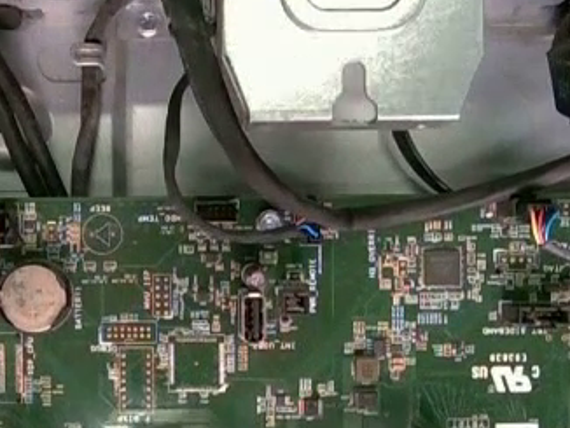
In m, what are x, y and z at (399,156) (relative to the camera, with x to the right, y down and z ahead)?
(0.036, -0.018, 0.229)

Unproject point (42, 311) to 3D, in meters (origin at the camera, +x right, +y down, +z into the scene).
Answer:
(-0.071, 0.029, 0.195)

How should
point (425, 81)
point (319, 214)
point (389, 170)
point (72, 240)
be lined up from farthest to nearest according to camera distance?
point (389, 170) > point (72, 240) > point (319, 214) > point (425, 81)

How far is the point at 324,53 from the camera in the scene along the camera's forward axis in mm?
130

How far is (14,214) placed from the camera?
7.92 inches

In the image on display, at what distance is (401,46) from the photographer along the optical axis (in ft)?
0.435

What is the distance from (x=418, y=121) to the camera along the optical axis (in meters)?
0.135

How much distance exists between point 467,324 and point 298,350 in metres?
0.052

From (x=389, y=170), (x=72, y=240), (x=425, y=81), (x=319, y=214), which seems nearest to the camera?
(x=425, y=81)

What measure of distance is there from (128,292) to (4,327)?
1.56 inches

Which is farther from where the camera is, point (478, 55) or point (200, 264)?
point (200, 264)

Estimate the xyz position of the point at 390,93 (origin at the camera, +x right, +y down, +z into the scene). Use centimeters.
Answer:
(1.9, -2.2, 13.2)

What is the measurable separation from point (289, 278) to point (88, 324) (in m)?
0.062

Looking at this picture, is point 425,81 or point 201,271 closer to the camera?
point 425,81

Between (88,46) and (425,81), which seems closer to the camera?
(425,81)

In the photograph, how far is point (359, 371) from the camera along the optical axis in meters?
0.210

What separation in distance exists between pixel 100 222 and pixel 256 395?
70mm

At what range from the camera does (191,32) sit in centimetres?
13.6

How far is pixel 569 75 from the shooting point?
0.593 feet

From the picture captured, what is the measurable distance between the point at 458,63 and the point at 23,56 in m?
0.148

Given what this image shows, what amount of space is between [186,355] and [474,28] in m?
0.123

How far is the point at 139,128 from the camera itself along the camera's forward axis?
22.1 cm

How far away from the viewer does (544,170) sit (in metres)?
0.208
